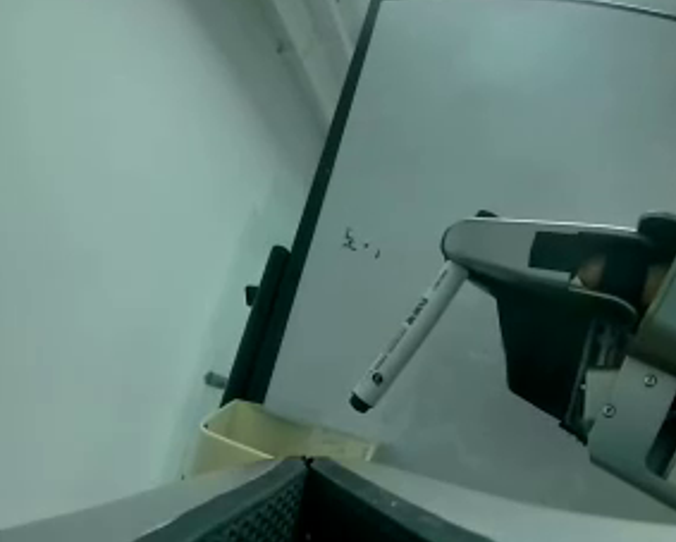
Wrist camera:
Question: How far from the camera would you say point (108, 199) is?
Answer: Roughly 54.8in.

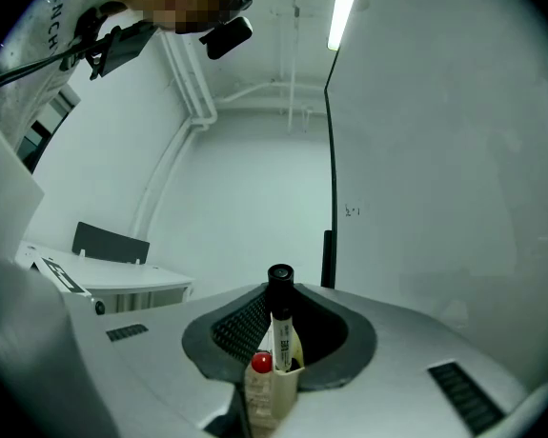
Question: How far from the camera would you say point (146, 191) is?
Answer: Roughly 53.5in.

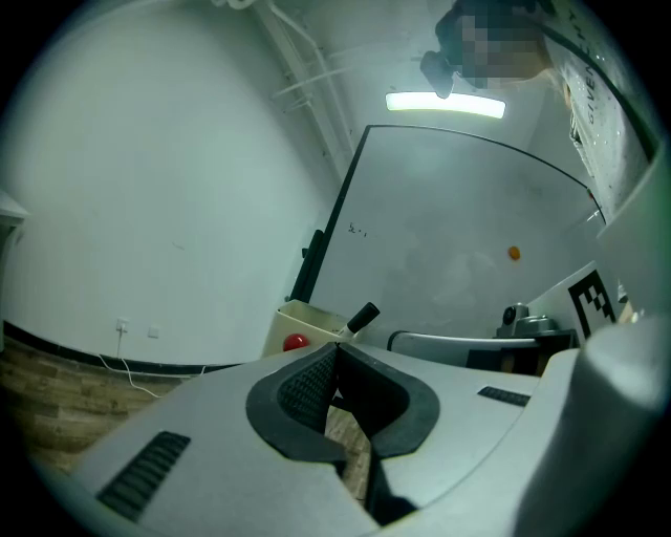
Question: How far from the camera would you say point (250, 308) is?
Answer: Roughly 64.0in.

